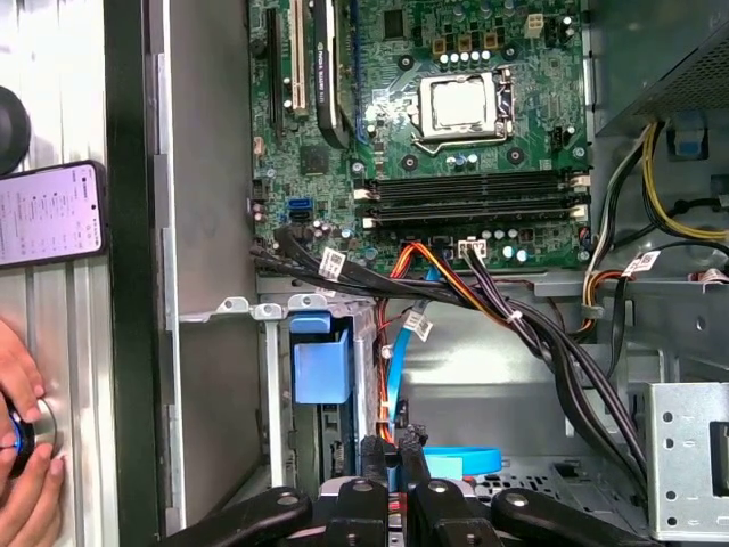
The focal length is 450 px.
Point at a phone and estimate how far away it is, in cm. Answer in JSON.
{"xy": [51, 205], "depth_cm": 37.2}
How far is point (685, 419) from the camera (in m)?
0.170
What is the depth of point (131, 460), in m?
0.188
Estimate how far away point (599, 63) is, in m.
0.310
